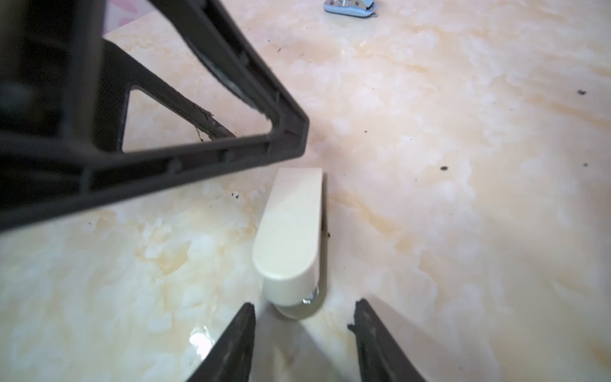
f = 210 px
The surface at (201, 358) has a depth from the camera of 4 in.
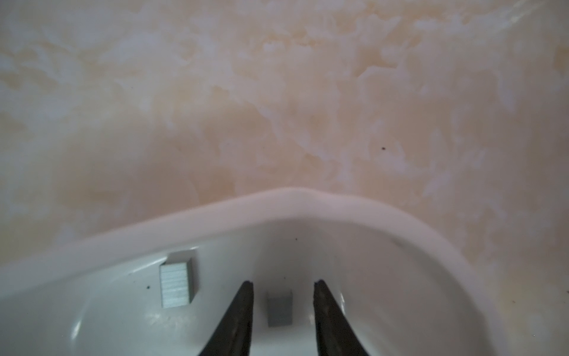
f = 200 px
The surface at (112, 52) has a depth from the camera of 4 in.
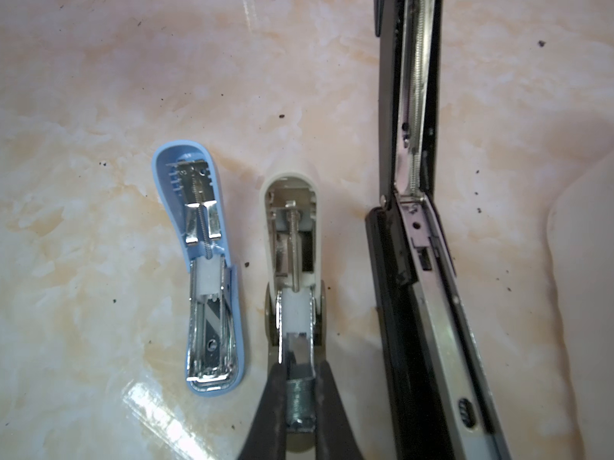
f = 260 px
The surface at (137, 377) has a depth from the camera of 5 in.
